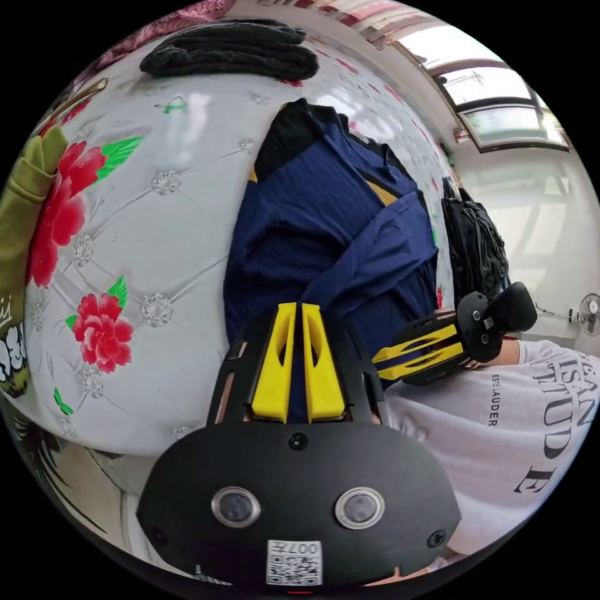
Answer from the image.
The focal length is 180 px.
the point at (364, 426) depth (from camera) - 49 mm
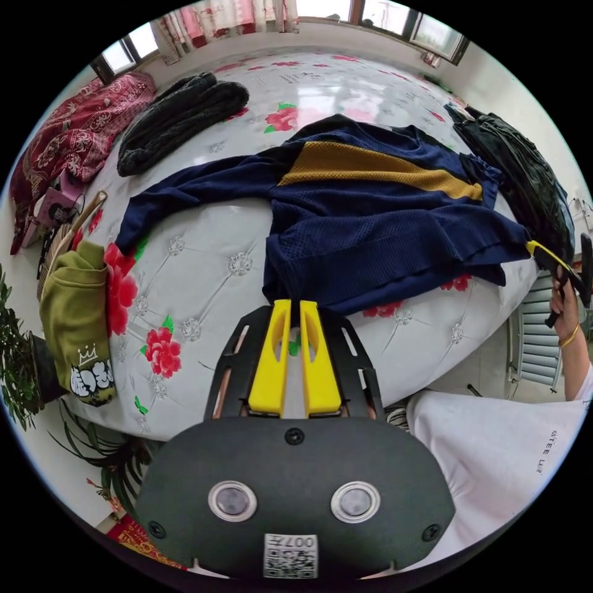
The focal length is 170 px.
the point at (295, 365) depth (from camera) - 212 mm
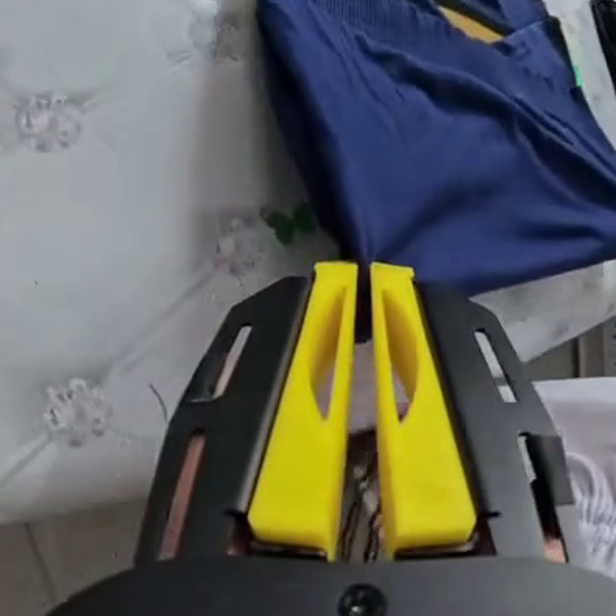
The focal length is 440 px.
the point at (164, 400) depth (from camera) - 222 mm
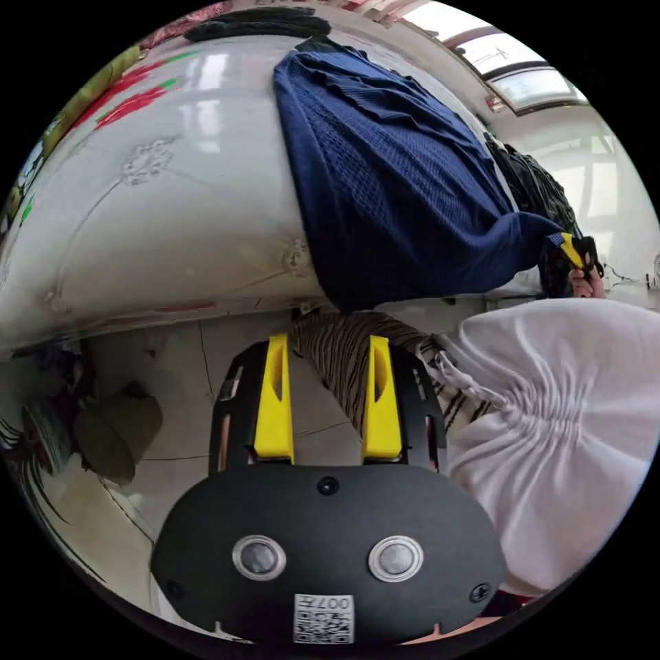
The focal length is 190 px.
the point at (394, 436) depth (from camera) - 65 mm
